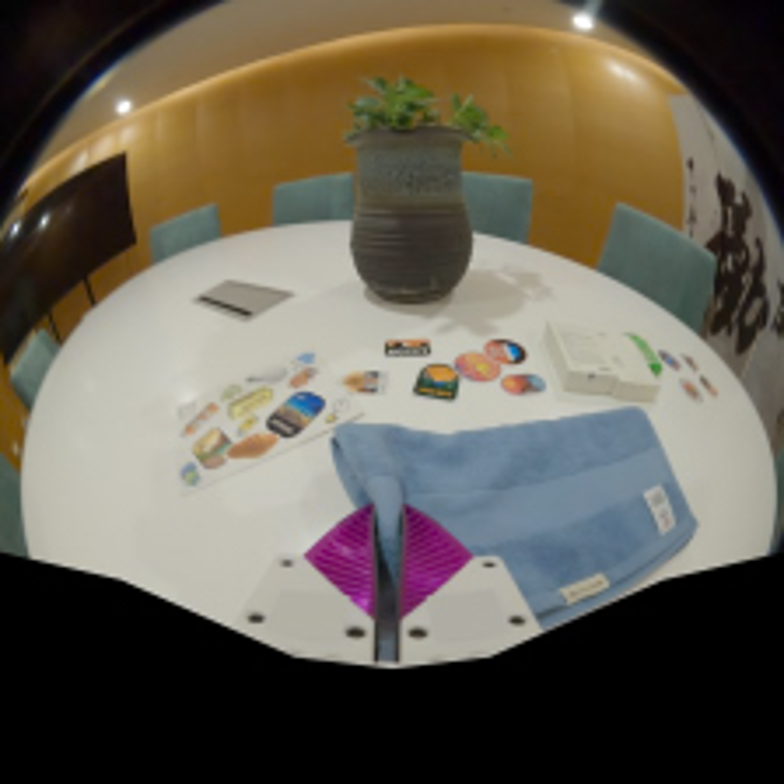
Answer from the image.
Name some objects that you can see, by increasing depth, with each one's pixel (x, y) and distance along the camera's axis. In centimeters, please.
- white box: [593, 362], 31.3 cm
- sticker sheet: [271, 411], 31.8 cm
- round sticker: [526, 383], 33.3 cm
- round sticker: [477, 365], 35.9 cm
- round sticker: [505, 351], 38.0 cm
- dark ceramic vase: [411, 232], 38.3 cm
- gray notebook: [236, 299], 56.7 cm
- teal chair: [498, 204], 108.7 cm
- teal chair: [194, 229], 129.3 cm
- teal chair: [327, 197], 132.3 cm

